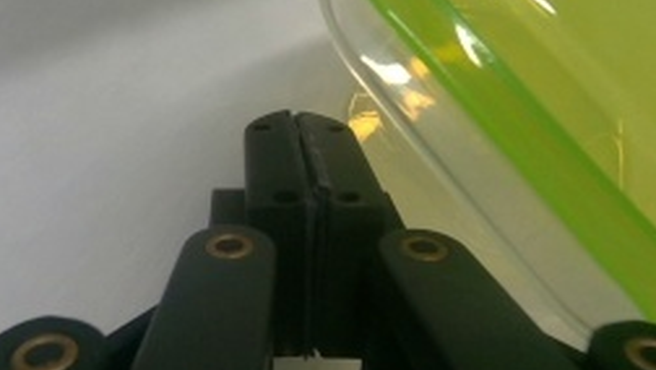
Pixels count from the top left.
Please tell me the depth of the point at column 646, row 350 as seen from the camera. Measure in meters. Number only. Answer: 0.069
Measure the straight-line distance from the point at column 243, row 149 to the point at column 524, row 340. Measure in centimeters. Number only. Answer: 6.2
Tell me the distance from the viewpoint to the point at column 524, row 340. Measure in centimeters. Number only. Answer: 6.5
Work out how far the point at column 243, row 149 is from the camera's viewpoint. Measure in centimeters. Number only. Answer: 10.8
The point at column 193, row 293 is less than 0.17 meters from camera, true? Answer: Yes.
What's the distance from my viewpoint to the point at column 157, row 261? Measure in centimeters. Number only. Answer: 10.1
